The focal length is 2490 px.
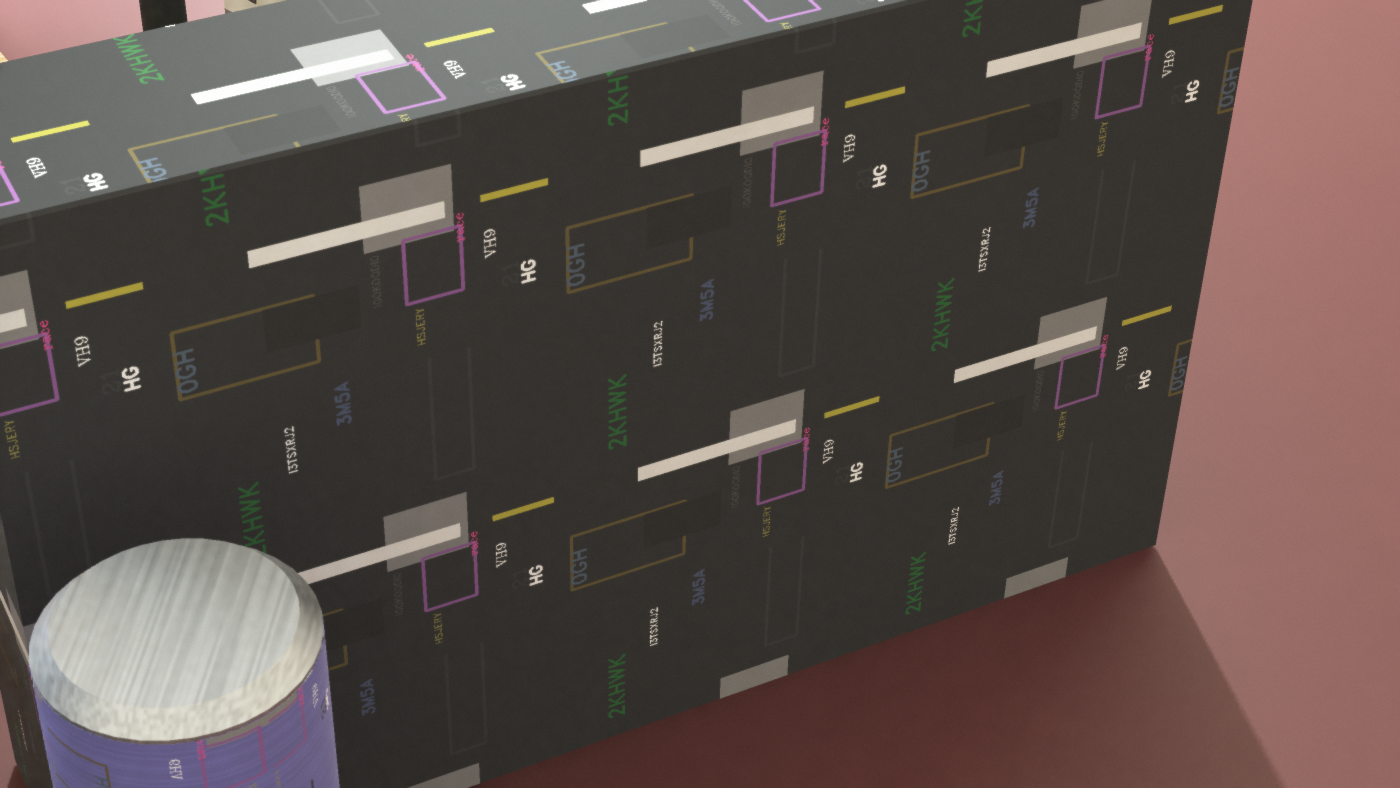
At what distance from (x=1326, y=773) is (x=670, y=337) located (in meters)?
0.20

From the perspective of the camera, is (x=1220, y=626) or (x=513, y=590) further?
(x=1220, y=626)

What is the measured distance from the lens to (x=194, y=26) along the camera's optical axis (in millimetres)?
511

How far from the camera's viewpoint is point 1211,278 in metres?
0.78

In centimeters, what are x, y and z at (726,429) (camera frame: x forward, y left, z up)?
(57.3, -0.6, -0.8)

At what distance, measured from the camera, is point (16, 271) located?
0.46 meters

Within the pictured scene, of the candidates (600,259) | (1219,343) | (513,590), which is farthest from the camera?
(1219,343)

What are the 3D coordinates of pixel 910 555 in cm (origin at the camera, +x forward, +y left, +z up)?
(63.0, -5.3, -4.1)

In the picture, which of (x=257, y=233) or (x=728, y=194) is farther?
(x=728, y=194)

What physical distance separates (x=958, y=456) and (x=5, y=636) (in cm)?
23.1

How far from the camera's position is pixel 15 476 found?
0.49 metres

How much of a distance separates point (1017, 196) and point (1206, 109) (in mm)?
53

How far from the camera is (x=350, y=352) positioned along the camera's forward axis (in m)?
0.51

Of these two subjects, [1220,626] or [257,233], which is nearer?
[257,233]

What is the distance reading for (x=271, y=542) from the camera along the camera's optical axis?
1.731ft

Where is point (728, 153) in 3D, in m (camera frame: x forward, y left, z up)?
(0.526, -0.006, 0.051)

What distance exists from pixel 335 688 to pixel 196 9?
408mm

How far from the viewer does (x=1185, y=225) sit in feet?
2.00

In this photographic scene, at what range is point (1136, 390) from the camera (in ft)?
2.08

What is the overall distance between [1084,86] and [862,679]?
0.17 meters

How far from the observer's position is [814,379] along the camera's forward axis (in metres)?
0.58

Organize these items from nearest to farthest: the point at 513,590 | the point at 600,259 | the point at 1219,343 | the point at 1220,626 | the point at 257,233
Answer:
1. the point at 257,233
2. the point at 600,259
3. the point at 513,590
4. the point at 1220,626
5. the point at 1219,343

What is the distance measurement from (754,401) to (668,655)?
0.07 meters
